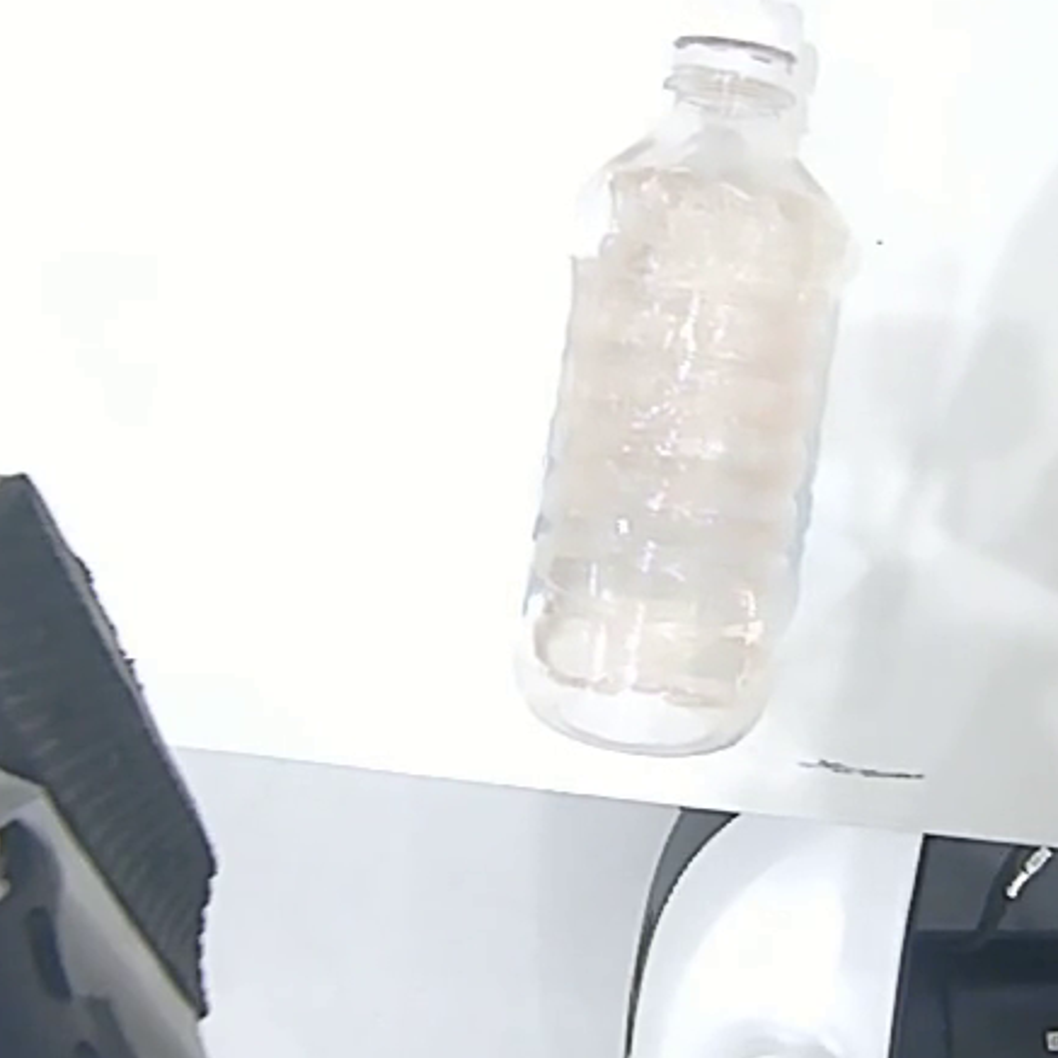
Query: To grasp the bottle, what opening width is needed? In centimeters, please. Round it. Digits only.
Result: 6
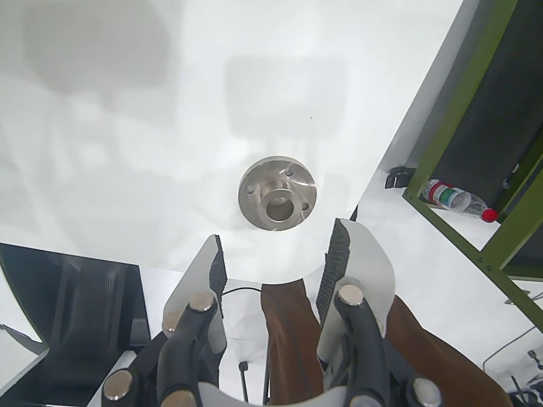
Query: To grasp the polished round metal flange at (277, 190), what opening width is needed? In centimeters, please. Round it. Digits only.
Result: 5
